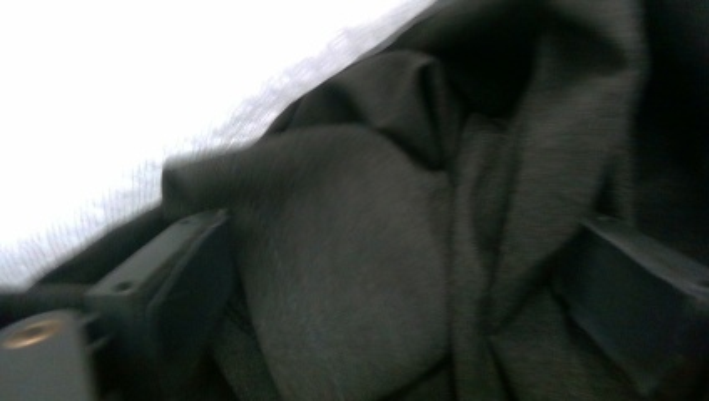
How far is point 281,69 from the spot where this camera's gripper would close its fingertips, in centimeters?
14.3

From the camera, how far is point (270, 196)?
9.4 cm

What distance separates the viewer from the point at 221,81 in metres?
0.207

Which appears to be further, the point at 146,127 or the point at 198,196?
the point at 146,127

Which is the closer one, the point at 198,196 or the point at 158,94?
the point at 198,196

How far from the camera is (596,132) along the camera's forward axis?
85mm

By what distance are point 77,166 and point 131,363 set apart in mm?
151

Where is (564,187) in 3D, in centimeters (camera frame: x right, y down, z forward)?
(5.0, -0.3, 8.5)

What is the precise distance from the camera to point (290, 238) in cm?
9.3

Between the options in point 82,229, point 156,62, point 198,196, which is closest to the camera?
point 198,196

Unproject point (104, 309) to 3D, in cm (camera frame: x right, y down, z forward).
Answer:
(-4.3, 1.9, 6.1)

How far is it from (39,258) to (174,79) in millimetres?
113

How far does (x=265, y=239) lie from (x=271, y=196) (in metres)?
0.011

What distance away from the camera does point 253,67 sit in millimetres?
214

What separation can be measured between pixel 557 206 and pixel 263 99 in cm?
16.3

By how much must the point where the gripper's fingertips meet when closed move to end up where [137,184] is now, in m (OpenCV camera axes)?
(-0.110, -0.015, 0.053)

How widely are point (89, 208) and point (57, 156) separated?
3.8cm

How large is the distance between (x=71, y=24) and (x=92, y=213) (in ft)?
0.475

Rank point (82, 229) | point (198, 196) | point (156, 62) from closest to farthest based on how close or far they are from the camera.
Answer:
point (198, 196) < point (82, 229) < point (156, 62)

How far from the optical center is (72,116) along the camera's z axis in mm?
186

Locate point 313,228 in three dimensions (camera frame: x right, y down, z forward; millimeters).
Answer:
(-11, 7, 94)

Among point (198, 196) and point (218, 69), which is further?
point (218, 69)

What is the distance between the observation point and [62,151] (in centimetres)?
17.4

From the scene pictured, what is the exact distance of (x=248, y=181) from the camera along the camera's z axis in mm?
93

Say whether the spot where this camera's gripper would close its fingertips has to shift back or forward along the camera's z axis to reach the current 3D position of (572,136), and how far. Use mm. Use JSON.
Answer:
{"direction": "back", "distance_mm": 28}

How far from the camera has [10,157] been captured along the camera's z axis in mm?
170
